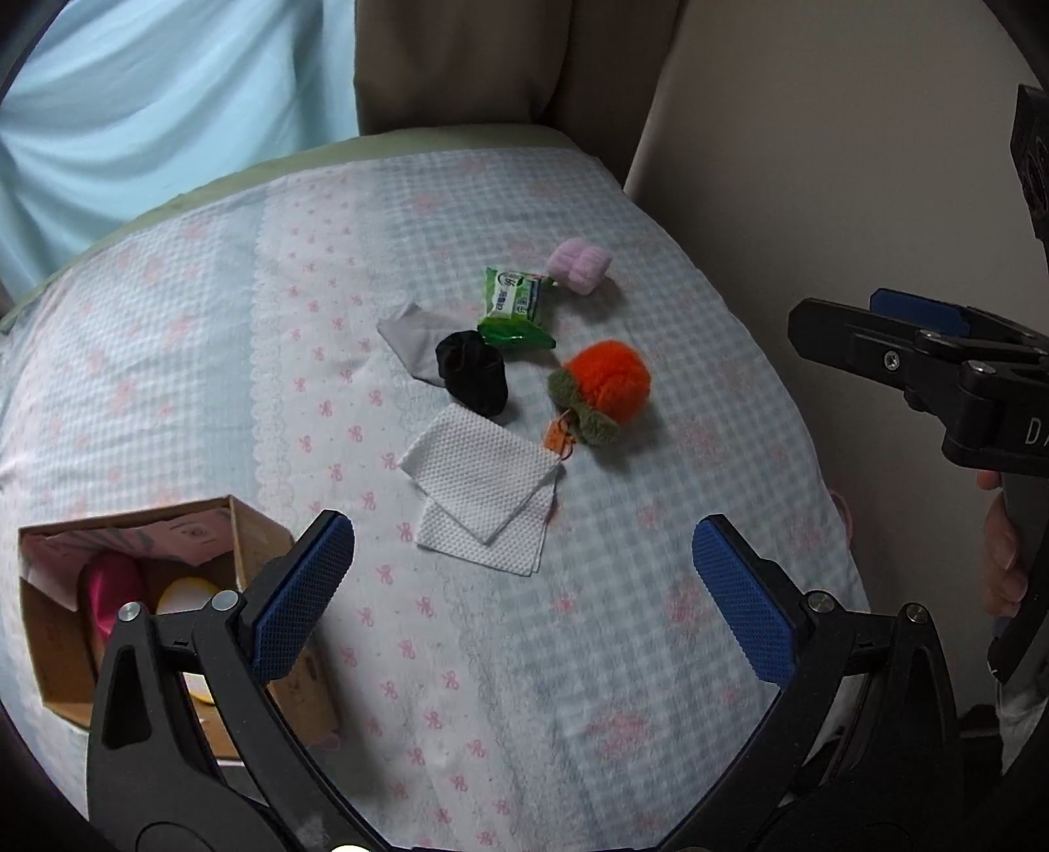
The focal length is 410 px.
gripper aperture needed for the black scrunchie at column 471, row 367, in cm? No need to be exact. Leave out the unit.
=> 5
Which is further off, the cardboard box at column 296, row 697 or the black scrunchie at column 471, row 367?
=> black scrunchie
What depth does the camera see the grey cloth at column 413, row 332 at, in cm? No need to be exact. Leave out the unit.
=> 38
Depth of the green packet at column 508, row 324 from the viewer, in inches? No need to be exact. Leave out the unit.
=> 14
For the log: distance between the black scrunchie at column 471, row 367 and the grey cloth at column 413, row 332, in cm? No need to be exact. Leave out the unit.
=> 9
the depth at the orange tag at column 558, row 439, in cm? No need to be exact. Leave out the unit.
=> 34
